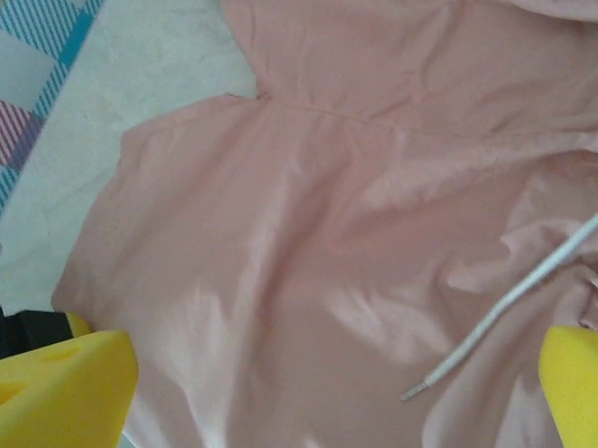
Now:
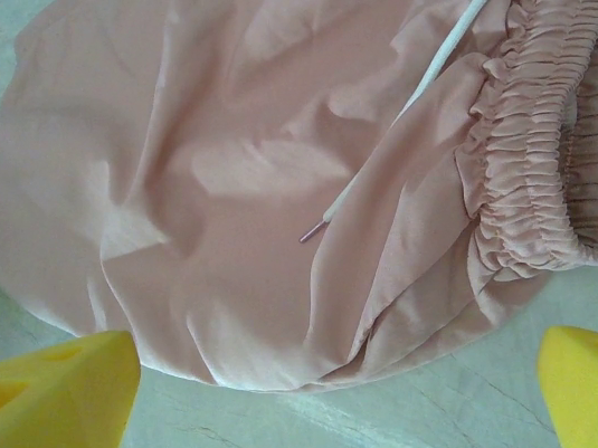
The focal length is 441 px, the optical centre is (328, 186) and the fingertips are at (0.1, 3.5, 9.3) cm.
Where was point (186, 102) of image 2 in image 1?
[294, 243]
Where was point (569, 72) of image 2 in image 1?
out of view
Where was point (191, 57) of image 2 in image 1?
[304, 204]
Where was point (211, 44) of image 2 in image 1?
[324, 193]
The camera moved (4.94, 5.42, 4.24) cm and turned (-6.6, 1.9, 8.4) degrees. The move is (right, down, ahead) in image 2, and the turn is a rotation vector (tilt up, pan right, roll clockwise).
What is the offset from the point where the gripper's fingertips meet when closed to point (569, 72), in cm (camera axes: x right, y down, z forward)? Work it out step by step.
In image 1: out of view, so can't triangulate
Depth by eye ~ 14.8 cm
Right of the camera = (x - centre x) * depth / focal length = (569 - 328) * 14.8 / 441 = 8.1 cm
Down from the camera = (y - centre y) * depth / focal length = (72 - 186) * 14.8 / 441 = -3.8 cm
From the fingertips = (right, down, depth) - fingertips = (8.1, -3.8, 14.8) - (0.1, 3.5, 9.3) = (8.0, -7.3, 5.5) cm
If I closed now, would that point be between the fingertips? no
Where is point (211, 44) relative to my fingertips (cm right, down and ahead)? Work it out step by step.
In image 1: (324, 193)
Lens distortion: small
Without the rotation = (324, 193) rotated by (6.6, -1.9, -8.4) degrees = (307, 144)
Disparity in y = 144 - 44 = 100 px
Pixels from centre = 144 - 186 = -42 px
Depth = (focal length * move down - pixels from centre * move ahead) / disparity = (441 * 5.42 - (-42) * 4.24) / 100 = (2390.22 - (-178.08)) / 100 = 2568.3 / 100 = 25.7 cm
Right of the camera = (x - centre x) * depth / focal length = (211 - 328) * 25.7 / 441 = -6.8 cm
Down from the camera = (y - centre y) * depth / focal length = (44 - 186) * 25.7 / 441 = -8.3 cm
From the fingertips = (right, down, depth) - fingertips = (-6.8, -8.3, 25.7) - (0.1, 3.5, 9.3) = (-6.9, -11.8, 16.4) cm
If I closed now, would that point be between the fingertips? no
